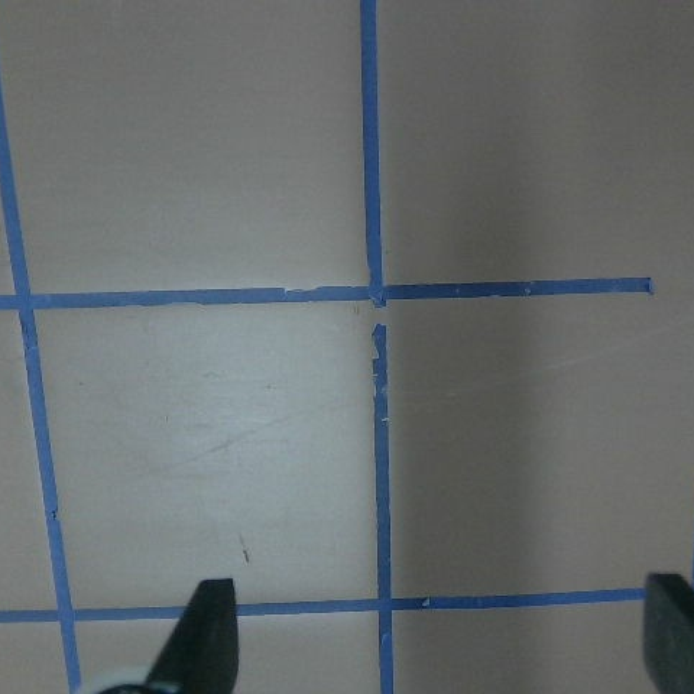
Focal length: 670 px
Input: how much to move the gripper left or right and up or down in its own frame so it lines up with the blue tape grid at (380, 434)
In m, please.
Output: It's 0.017 meters to the left and 0.039 meters down in the gripper's frame.
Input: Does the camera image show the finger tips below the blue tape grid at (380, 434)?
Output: Yes.
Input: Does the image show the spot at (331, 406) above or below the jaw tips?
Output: The spot at (331, 406) appears above the jaw tips in the image.
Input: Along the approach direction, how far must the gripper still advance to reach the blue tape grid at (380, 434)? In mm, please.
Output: It's 318 millimeters.
